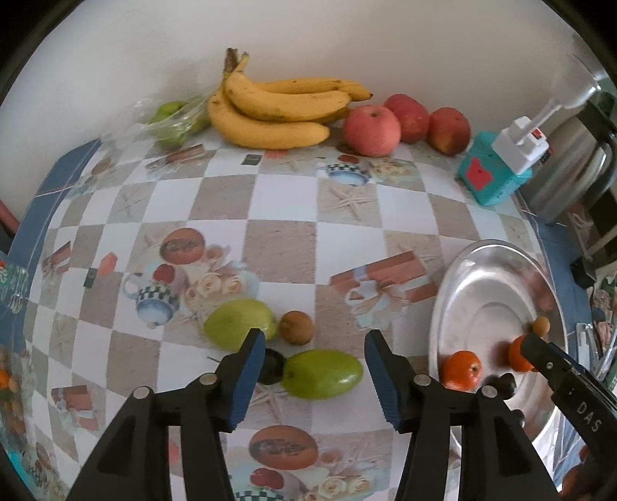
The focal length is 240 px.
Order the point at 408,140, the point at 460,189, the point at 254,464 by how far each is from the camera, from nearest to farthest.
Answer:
the point at 254,464 < the point at 460,189 < the point at 408,140

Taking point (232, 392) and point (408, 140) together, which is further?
point (408, 140)

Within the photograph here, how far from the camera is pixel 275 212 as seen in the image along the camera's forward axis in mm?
224

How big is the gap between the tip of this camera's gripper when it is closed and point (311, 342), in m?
0.055

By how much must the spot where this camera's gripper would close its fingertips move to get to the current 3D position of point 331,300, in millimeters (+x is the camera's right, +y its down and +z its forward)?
(16, -11, 65)

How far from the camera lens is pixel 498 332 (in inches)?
7.47

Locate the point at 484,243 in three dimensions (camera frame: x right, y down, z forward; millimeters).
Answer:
(174, -29, 193)

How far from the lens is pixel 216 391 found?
7.0 centimetres

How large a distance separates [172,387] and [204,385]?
130 millimetres

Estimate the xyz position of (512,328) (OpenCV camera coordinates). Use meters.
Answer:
(0.226, 0.064, 0.192)

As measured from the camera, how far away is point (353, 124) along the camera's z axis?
238mm

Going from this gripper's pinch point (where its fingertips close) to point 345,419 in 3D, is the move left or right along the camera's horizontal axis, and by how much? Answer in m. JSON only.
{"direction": "right", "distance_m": 0.026}

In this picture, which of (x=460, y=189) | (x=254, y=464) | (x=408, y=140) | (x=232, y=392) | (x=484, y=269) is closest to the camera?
(x=232, y=392)

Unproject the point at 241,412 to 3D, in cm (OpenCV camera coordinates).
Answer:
(-2.6, 5.0, 7.1)

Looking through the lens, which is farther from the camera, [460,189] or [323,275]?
[460,189]

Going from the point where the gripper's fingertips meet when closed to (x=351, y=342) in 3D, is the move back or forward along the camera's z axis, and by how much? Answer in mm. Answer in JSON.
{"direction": "forward", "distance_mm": 52}

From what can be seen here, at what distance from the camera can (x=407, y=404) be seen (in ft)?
0.221

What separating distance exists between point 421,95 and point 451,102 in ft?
0.202

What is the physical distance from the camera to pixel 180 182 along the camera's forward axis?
23.7cm

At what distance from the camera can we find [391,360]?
88mm

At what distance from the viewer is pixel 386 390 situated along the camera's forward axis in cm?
8.0

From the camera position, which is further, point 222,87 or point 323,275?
point 222,87

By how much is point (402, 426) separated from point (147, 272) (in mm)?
239

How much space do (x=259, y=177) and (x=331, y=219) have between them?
0.095 meters

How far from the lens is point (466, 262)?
0.189m

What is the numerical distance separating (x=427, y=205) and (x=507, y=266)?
122 mm

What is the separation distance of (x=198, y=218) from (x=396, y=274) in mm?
202
